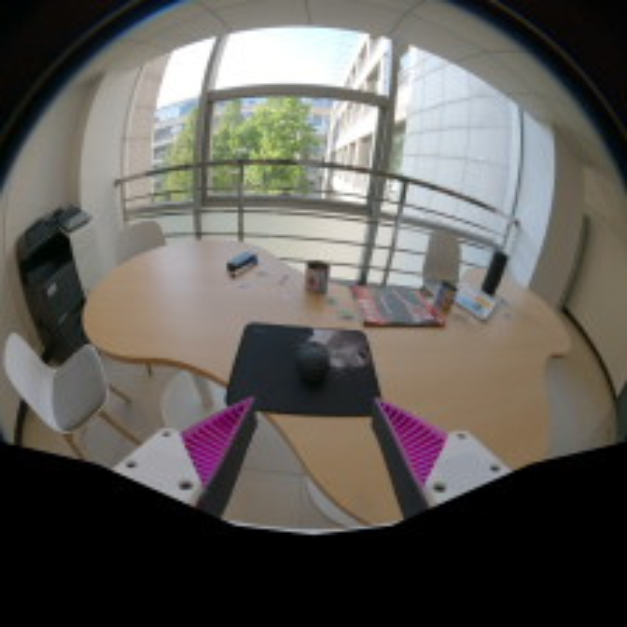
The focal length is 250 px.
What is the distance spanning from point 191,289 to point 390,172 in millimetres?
1799

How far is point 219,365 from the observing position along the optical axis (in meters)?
0.482

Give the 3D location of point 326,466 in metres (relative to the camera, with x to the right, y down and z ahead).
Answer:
(0.019, 0.242, 0.331)

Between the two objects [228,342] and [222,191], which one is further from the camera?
[222,191]

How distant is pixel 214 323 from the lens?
1.942ft

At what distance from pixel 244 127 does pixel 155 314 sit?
1.715 m

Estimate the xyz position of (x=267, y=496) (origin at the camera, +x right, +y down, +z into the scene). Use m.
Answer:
(-0.203, 0.803, 0.824)

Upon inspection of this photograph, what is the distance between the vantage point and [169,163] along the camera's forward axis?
1.557 metres

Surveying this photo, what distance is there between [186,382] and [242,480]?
2.190ft

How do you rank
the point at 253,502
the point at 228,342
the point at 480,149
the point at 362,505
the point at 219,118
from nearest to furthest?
the point at 362,505 < the point at 228,342 < the point at 253,502 < the point at 219,118 < the point at 480,149

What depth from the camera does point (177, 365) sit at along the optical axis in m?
0.475

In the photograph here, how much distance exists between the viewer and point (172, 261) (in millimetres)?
875

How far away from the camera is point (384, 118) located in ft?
4.621

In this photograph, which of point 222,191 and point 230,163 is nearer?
point 230,163

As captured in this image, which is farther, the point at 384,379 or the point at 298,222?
the point at 298,222

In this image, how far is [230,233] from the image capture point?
6.309ft

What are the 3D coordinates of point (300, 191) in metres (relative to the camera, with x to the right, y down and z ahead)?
(-0.105, -0.969, 1.797)

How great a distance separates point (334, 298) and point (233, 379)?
1.337 feet

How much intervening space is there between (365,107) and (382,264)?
1.420 m

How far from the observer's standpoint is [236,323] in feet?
1.972

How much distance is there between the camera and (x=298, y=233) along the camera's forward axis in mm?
1987

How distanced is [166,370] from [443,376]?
1473 millimetres

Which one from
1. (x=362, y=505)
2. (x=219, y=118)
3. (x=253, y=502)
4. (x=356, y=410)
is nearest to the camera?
(x=362, y=505)
